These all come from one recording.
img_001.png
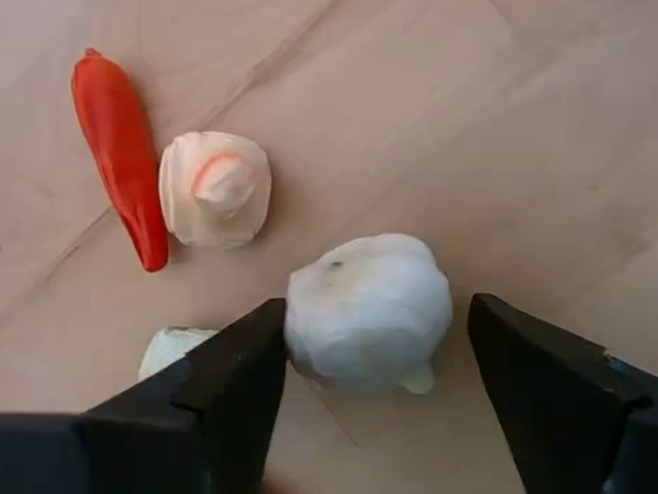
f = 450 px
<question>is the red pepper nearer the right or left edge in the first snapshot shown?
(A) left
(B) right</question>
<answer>(A)</answer>
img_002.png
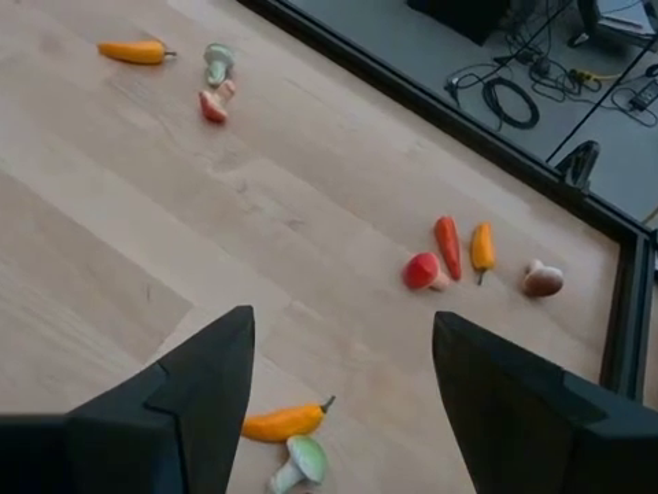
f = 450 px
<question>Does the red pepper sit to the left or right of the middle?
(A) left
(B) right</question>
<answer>(B)</answer>
